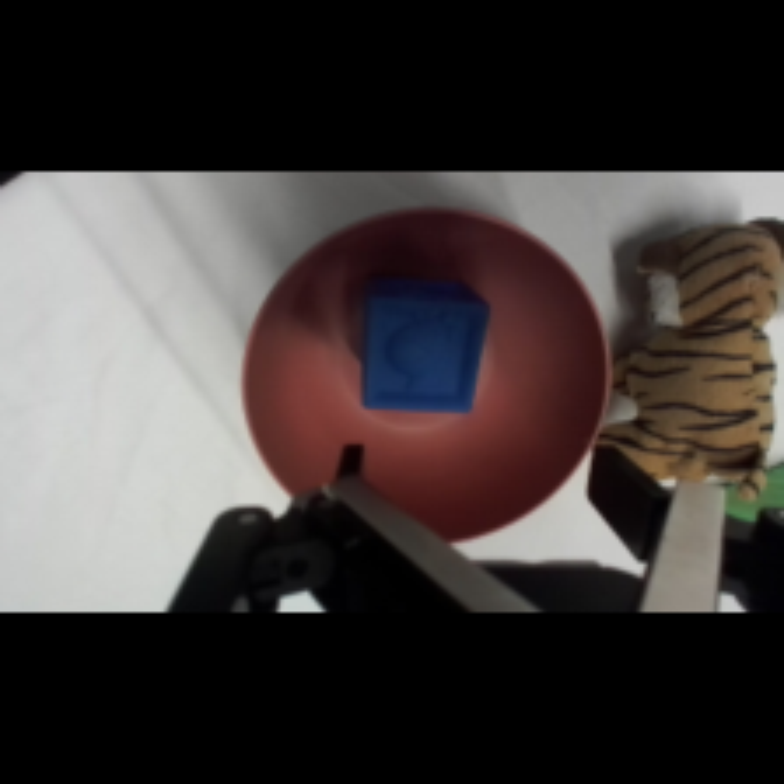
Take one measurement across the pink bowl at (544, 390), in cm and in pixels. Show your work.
Real size ≈ 16.8 cm
Edge pixels: (261, 314), (598, 419)
Apparent size = sqrt((598 - 261)^2 + (419 - 314)^2) = 353 px
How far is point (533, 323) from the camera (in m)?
0.23
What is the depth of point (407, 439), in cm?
27.2
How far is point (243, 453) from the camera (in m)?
0.28
